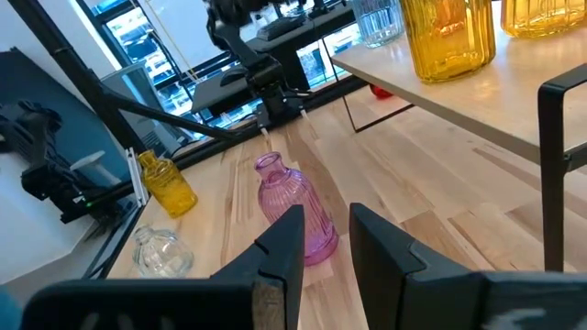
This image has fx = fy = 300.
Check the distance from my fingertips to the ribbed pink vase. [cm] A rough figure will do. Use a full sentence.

Measured from the fingertips, the ribbed pink vase is 19 centimetres away.

